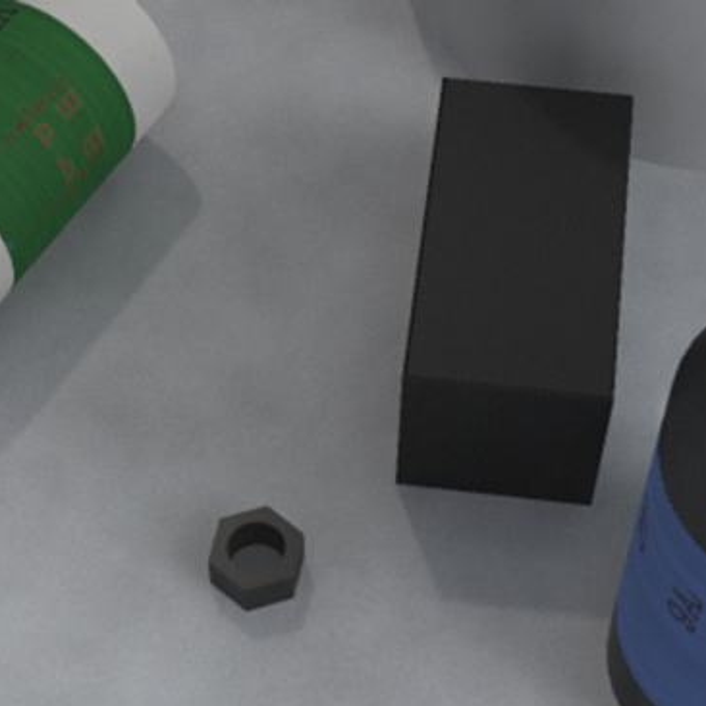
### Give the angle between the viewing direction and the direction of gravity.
36°.

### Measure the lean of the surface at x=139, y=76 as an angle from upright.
22°.

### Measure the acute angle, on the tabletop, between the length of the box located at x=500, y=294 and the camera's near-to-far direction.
6°.

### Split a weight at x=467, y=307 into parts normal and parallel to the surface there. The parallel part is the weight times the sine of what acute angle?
0°.

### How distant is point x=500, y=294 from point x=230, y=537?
66 millimeters.

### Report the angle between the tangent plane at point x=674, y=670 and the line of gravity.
0°.

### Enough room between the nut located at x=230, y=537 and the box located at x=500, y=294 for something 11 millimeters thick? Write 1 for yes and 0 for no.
1

